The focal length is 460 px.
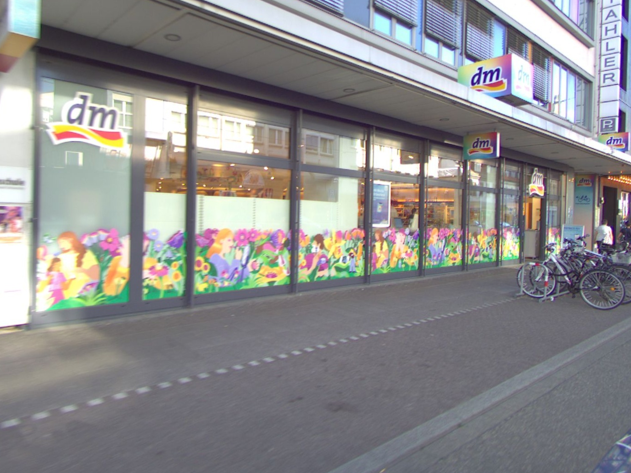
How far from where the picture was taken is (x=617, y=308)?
8637 mm

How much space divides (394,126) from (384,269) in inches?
115

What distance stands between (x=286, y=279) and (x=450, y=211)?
43.7 ft

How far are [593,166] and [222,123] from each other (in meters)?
17.4

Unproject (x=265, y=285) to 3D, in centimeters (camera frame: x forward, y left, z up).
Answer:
(761, 84, -78)

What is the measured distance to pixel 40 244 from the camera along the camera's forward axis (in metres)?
5.06

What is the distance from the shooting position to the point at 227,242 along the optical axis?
705cm

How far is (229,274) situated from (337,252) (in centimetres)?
258

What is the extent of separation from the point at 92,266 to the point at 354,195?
17.7 ft

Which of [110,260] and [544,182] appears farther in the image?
[544,182]

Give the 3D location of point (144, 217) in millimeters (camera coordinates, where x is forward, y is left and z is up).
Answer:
(5973, 2313, 244)

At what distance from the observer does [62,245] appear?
5.28m

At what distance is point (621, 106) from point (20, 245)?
2256cm

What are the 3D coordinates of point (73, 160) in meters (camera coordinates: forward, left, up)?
(5.29, 2.97, 0.90)

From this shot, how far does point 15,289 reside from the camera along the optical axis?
491cm

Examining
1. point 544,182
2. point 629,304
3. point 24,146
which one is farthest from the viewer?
point 544,182

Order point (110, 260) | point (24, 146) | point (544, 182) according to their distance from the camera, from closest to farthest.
point (24, 146), point (110, 260), point (544, 182)

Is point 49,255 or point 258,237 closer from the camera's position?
point 49,255

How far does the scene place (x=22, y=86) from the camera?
4809mm

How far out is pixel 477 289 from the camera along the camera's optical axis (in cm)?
975

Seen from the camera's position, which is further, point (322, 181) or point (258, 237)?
point (322, 181)

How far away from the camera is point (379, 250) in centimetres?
993

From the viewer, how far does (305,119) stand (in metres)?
8.08
